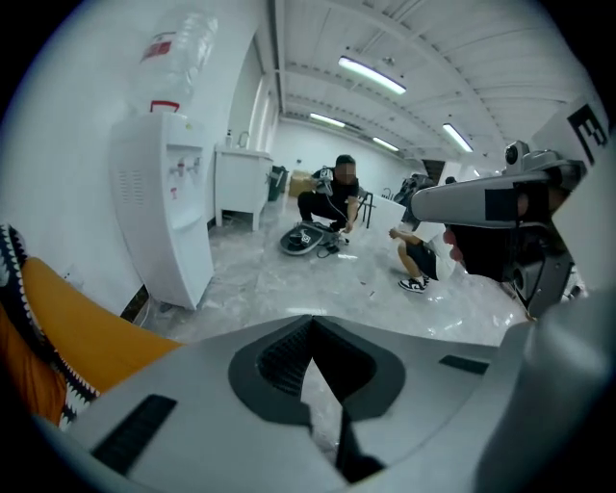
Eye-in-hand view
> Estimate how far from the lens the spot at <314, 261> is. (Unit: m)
Approximately 1.263 m.
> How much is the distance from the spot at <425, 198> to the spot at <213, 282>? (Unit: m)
Approximately 1.008 m.
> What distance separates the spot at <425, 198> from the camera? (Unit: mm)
Approximately 87 mm.
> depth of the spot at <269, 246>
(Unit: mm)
Approximately 1300 mm.
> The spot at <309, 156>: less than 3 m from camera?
No.
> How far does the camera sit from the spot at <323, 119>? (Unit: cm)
Approximately 417.0 cm.
